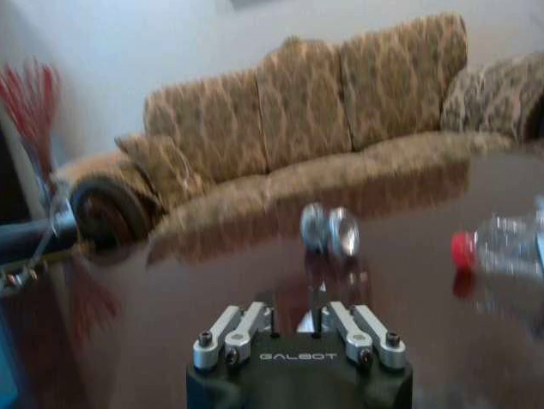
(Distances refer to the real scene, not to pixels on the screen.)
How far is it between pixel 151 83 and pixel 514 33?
8.443 feet

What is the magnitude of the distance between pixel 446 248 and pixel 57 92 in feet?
8.271

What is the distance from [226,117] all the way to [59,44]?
1.329m

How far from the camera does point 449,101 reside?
1611 mm

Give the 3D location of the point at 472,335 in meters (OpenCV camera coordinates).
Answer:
(0.182, 0.089, 0.248)

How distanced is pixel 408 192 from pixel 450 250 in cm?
27.8

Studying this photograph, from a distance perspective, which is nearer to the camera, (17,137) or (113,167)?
(113,167)

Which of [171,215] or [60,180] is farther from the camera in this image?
[60,180]

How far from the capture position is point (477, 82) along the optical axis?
143.0cm

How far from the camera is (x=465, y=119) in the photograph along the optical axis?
144.7 centimetres

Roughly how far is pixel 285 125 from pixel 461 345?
1558mm

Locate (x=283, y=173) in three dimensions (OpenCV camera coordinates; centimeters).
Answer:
(6.3, -13.0, 154.1)

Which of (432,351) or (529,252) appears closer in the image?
(432,351)

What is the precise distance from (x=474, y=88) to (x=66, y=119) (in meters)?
2.667

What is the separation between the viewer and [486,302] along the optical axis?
27.9cm

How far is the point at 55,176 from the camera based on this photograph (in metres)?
1.706

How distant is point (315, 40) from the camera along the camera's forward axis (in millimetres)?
1787

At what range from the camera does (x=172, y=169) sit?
1.430 m

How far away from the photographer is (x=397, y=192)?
659mm

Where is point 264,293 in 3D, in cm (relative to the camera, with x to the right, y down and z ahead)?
(-1.0, 9.4, 39.5)

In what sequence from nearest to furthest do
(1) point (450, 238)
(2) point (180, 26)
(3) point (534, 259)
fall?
1. (3) point (534, 259)
2. (1) point (450, 238)
3. (2) point (180, 26)

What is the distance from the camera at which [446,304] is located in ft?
0.956

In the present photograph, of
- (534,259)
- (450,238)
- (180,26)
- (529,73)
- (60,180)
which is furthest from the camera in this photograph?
(180,26)
